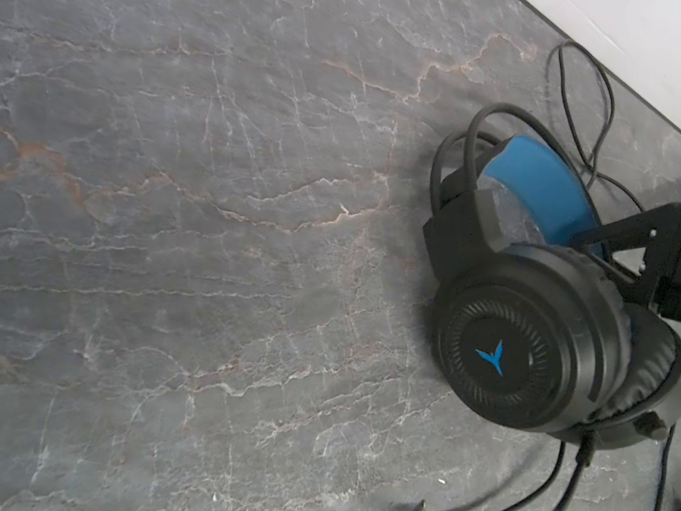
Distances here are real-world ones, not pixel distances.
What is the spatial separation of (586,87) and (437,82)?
236mm

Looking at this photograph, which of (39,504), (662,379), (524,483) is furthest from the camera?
(524,483)

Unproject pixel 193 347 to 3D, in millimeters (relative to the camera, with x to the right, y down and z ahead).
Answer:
(-68, 41, 193)

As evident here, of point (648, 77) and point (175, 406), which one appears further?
point (648, 77)

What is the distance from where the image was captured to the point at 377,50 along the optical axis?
1.001 feet

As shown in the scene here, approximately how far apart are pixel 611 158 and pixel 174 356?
47.7cm

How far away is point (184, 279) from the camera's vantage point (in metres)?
0.199

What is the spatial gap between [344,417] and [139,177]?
0.152m

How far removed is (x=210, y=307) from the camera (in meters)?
0.201

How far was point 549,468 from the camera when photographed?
291 mm

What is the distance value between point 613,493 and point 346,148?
1.108 ft

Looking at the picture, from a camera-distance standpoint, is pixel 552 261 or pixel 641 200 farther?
pixel 641 200

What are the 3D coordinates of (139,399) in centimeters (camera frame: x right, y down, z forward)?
(-8.6, 5.8, 17.7)

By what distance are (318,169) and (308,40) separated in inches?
3.19

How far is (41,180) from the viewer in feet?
0.596

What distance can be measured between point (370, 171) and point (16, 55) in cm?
18.1

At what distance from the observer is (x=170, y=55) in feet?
0.740

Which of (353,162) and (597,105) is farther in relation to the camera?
(597,105)

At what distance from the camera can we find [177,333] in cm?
19.1

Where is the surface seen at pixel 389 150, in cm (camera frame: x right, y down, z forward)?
(3.4, -6.5, 28.8)

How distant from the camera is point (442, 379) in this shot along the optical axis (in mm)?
262

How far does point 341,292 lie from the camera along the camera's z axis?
0.241 metres

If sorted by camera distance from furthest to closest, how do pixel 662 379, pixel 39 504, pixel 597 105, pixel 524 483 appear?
pixel 597 105, pixel 524 483, pixel 662 379, pixel 39 504
